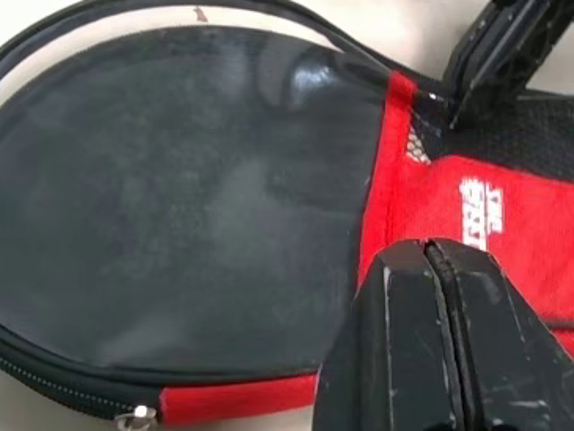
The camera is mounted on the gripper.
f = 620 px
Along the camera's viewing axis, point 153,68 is 23.8 cm out.
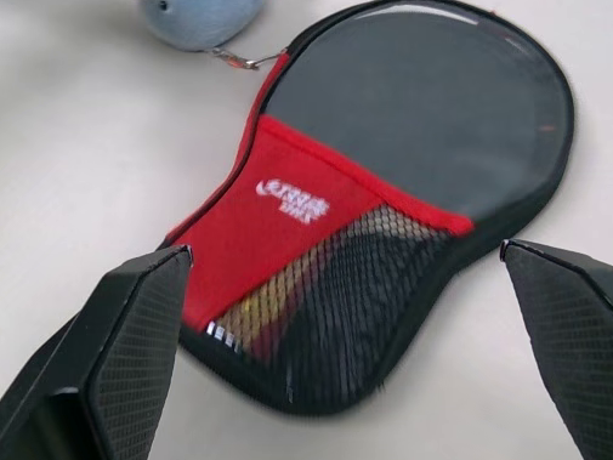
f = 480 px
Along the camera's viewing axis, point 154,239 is 24.5 cm out.
